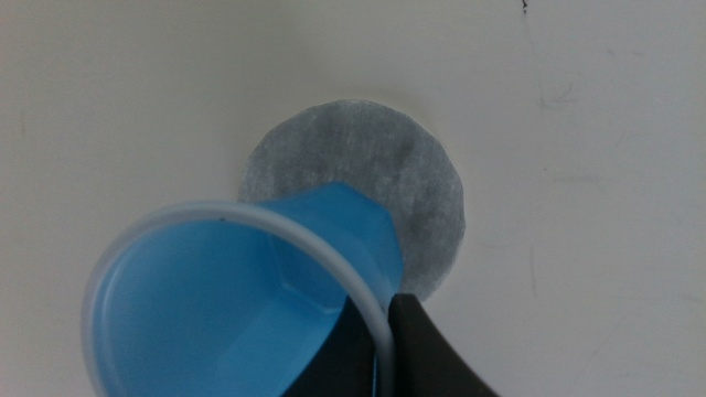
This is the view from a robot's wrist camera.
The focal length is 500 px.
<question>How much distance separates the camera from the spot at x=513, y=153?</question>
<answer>Looks like 18.6 centimetres.</answer>
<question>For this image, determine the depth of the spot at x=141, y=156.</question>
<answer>The depth is 20.1 centimetres.</answer>
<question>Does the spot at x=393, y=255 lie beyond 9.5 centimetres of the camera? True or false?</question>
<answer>True</answer>
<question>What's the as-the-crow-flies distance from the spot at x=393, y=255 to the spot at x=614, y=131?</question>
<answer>Roughly 9.2 centimetres in a straight line.</answer>
